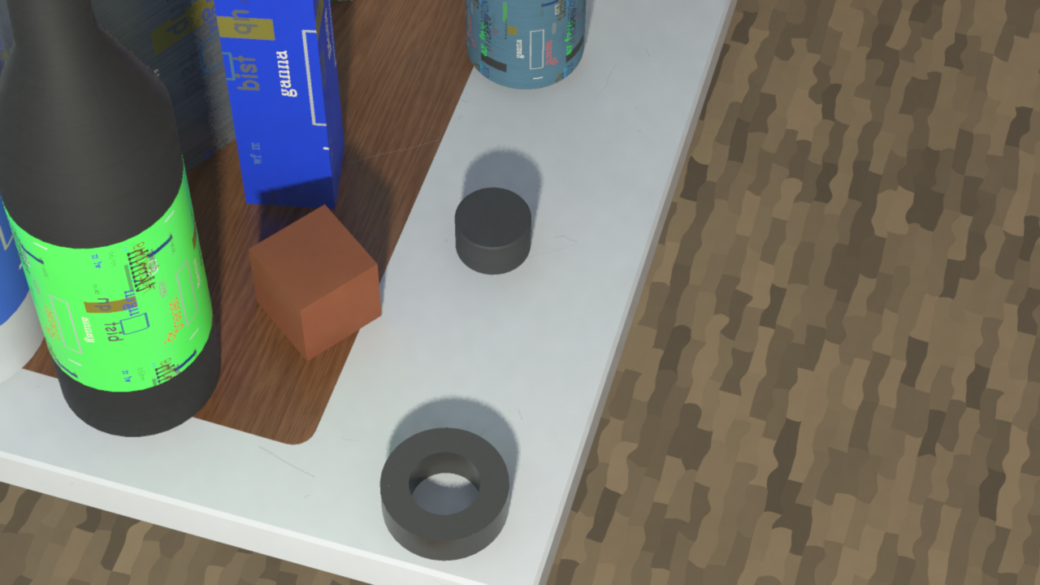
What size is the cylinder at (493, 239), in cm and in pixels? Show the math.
True size ≈ 4.2 cm
Edges: (493, 188), (493, 274)
Size in pixels = 274 - 188 = 86 px
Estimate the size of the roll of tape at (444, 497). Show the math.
True size ≈ 6.1 cm
Edges: (444, 427), (444, 560)
Size in pixels = 560 - 427 = 133 px
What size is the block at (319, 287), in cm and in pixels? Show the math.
True size ≈ 6.0 cm
Edges: (283, 228), (349, 335)
Size in pixels = √((349 - 283)² + (335 - 228)²) = 126 px
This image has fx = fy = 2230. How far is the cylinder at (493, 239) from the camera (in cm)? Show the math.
Distance = focal length × true size / size in pixels = 2230 × 4.2 / 86 = 108.9 cm
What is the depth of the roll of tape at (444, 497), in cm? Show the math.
Distance = focal length × true size / size in pixels = 2230 × 6.1 / 133 = 102.3 cm
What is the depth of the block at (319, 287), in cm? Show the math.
Distance = focal length × true size / size in pixels = 2230 × 6.0 / 126 = 106.2 cm
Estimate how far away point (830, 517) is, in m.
1.850
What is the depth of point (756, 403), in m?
1.912
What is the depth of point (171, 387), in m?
1.007
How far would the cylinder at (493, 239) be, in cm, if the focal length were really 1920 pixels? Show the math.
Distance = focal length × true size / size in pixels = 1920 × 4.2 / 86 = 93.8 cm
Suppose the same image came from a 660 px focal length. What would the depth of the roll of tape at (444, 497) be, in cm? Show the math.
Distance = focal length × true size / size in pixels = 660 × 6.1 / 133 = 30.3 cm
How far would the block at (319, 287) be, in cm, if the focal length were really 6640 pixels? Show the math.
Distance = focal length × true size / size in pixels = 6640 × 6.0 / 126 = 316.2 cm
